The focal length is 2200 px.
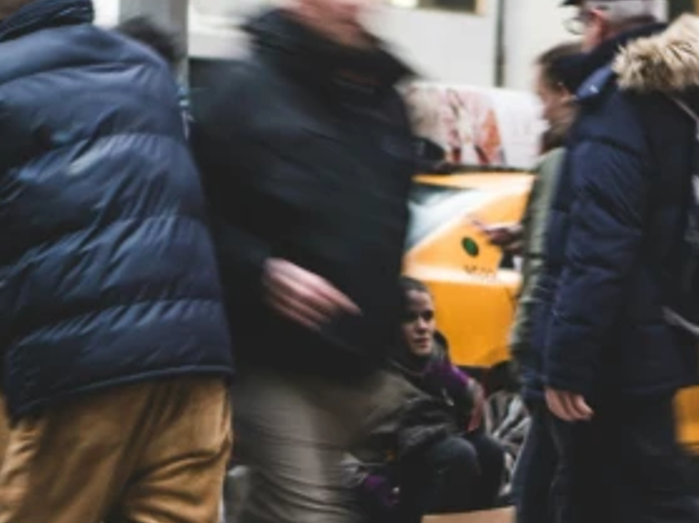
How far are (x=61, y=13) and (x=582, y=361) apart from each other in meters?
1.63

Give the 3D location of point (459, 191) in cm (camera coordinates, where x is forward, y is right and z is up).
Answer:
(1116, 56, 36)

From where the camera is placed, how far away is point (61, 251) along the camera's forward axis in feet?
14.3

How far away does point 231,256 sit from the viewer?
15.3ft

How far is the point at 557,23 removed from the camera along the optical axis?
47.9 meters

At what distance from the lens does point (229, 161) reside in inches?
185

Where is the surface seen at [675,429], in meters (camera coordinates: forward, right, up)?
(5.60, 0.83, -0.43)

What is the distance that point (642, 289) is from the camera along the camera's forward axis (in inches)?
220

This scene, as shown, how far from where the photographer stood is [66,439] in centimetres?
435

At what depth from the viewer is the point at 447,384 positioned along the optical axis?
773 centimetres

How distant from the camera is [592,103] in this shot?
5.68 metres

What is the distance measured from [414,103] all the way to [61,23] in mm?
842

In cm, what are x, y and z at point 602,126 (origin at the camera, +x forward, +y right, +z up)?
(560, 65, 34)

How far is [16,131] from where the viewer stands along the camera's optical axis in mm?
4439
